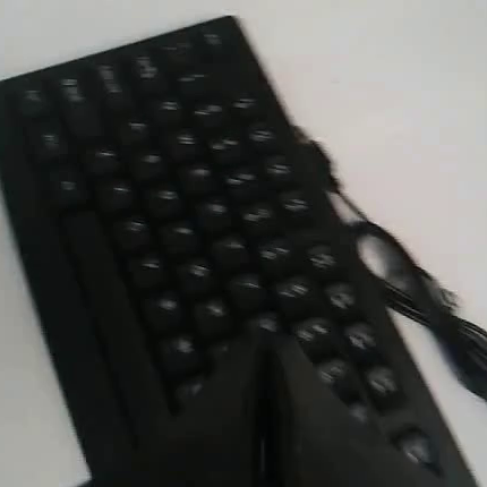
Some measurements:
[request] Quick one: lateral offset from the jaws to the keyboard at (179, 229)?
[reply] 35 mm left.
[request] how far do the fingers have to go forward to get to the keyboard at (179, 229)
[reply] About 139 mm.
